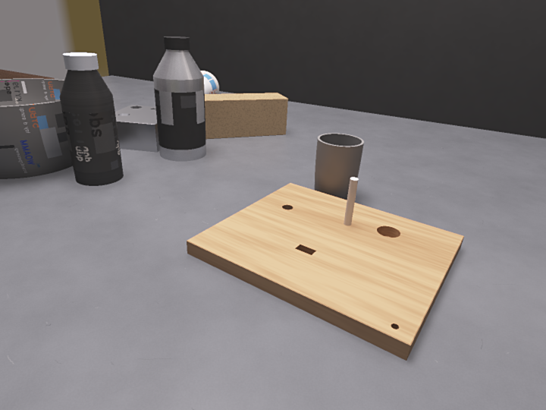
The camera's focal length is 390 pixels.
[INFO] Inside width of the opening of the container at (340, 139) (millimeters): 43
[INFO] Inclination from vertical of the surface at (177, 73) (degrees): 32
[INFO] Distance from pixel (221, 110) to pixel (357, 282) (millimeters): 385
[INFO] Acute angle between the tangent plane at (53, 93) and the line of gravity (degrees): 3
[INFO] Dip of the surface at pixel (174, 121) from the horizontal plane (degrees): 90
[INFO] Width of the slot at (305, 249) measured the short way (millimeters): 8
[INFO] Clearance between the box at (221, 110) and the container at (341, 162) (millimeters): 204
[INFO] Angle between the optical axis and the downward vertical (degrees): 64
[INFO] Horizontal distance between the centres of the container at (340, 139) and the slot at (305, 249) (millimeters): 137
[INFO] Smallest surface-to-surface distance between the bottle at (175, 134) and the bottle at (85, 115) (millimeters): 63
